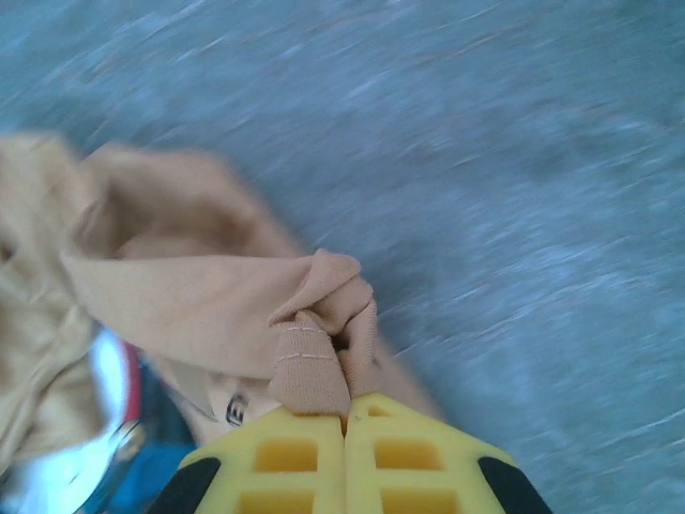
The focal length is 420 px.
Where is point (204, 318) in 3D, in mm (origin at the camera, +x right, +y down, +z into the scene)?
(-43, 20, 126)

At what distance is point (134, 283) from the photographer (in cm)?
14.3

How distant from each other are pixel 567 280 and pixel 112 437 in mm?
213

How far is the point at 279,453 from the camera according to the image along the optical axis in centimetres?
7.1

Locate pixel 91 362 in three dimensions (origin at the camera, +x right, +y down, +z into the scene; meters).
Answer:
(-0.116, 0.049, 0.188)

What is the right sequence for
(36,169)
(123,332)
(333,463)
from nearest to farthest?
(333,463)
(123,332)
(36,169)

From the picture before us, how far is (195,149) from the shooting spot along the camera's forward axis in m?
0.200

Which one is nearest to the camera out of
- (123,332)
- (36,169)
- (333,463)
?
(333,463)

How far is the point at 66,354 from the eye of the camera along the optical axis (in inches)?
7.23

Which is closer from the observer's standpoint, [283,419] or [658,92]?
[283,419]

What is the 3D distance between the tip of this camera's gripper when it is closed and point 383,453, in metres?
0.024

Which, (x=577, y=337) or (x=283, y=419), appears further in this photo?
(x=577, y=337)

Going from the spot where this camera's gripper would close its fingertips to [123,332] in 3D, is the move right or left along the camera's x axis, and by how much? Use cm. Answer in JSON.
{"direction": "left", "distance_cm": 7.8}

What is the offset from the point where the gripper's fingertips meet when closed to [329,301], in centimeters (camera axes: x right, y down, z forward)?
(-0.5, -2.3, 1.5)

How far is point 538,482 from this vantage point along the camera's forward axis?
6.92 inches

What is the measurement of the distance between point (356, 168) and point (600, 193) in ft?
0.345

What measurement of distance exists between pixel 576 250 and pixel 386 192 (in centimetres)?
8.5

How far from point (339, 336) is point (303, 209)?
9.9 centimetres

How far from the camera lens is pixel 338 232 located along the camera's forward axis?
0.190 metres

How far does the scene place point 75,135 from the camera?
208mm

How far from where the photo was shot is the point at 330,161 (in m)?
0.192

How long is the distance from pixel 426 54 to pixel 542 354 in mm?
142

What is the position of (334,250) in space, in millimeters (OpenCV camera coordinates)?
(-6, -2, 190)

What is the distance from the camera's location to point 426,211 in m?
0.185

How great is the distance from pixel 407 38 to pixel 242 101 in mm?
82

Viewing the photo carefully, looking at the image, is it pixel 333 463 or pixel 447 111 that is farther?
pixel 447 111

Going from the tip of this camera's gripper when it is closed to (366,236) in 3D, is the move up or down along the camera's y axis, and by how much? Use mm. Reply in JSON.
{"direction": "up", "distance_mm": 43}
